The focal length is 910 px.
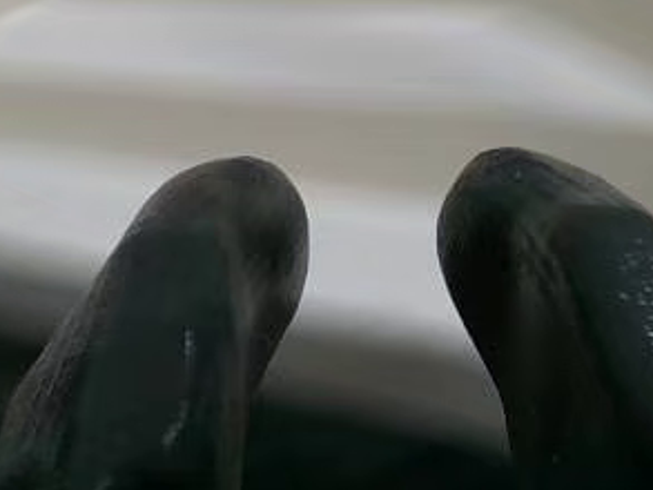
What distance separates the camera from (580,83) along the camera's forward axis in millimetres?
155

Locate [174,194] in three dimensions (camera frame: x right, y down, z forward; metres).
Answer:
(-0.014, -0.005, 0.084)

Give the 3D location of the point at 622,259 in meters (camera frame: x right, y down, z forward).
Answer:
(0.022, 0.001, 0.068)

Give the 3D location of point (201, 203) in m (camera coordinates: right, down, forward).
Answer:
(-0.011, -0.004, 0.081)

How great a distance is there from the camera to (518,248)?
78mm

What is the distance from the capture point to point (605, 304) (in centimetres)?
6.6

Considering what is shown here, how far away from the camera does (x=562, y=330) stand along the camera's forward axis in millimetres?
69

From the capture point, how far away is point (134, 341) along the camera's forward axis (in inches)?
2.47

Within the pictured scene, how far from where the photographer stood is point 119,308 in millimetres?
66

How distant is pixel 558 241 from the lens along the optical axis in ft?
0.24

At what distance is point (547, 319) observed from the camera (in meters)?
0.07

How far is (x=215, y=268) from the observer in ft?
0.23
